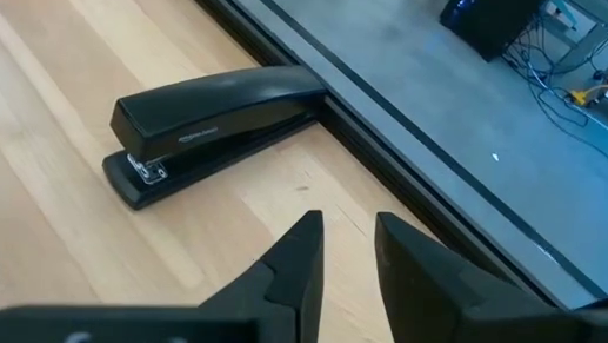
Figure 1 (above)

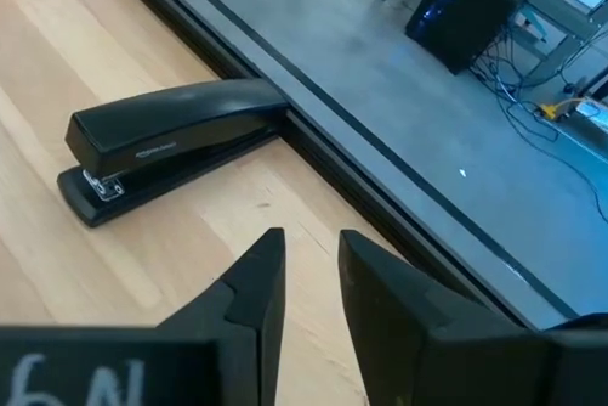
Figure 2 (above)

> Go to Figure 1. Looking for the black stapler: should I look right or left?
left
